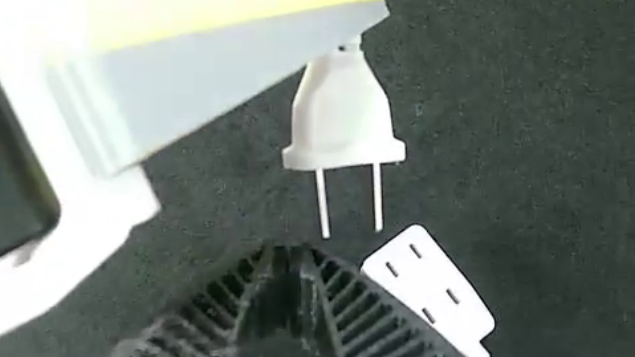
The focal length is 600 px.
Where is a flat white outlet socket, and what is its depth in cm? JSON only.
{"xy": [434, 296], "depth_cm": 22.5}
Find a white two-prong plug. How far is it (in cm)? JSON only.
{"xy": [342, 114], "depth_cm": 12.1}
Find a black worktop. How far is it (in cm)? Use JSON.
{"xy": [581, 60], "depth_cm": 29.5}
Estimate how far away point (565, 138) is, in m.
0.274
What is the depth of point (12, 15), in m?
0.079
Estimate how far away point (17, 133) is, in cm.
8.0
